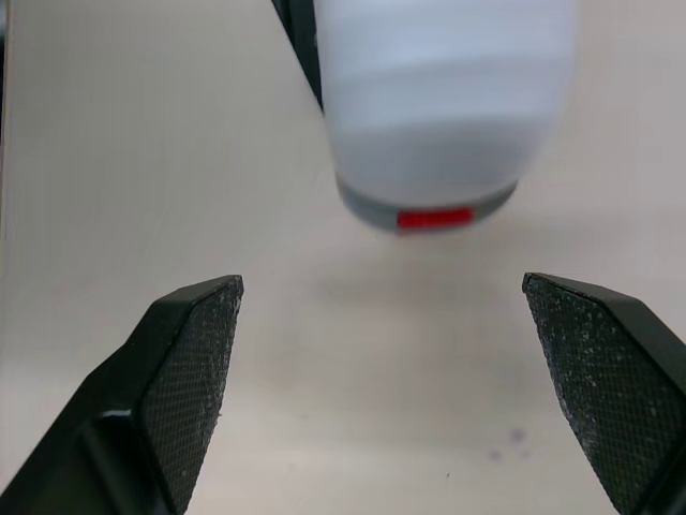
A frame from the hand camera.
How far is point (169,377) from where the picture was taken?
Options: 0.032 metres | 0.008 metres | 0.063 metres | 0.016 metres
0.063 metres

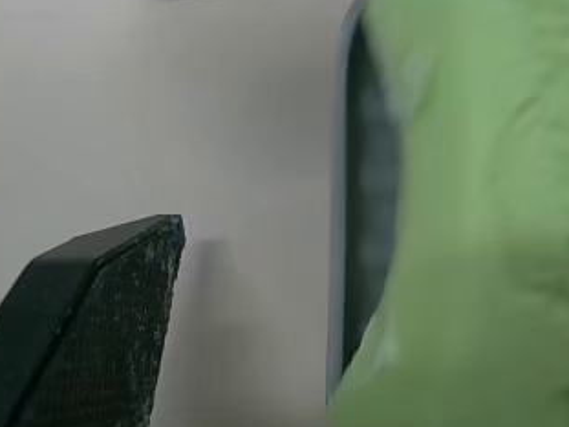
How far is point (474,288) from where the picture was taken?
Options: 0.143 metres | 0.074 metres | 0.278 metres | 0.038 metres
0.074 metres

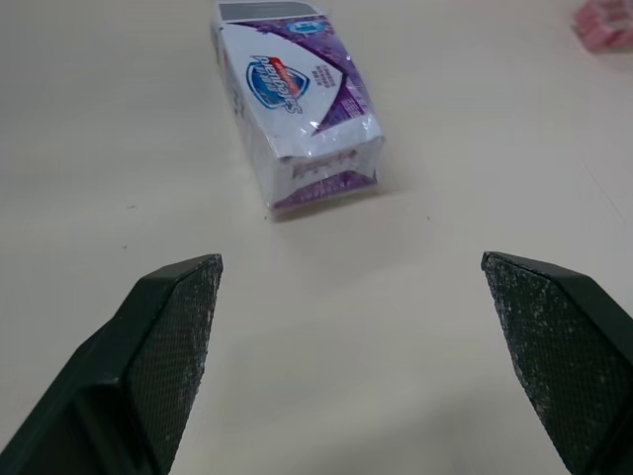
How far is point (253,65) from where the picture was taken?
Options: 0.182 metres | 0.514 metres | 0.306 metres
0.182 metres

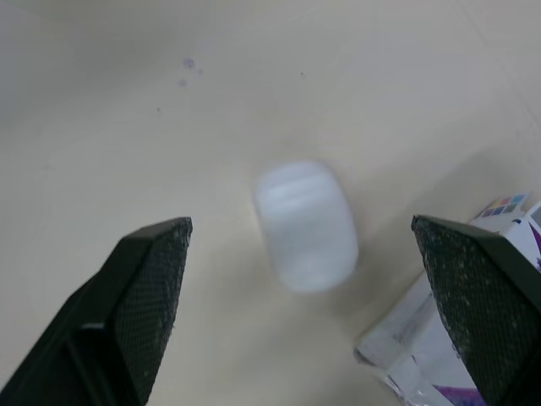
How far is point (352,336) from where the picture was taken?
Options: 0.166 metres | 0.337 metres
0.166 metres

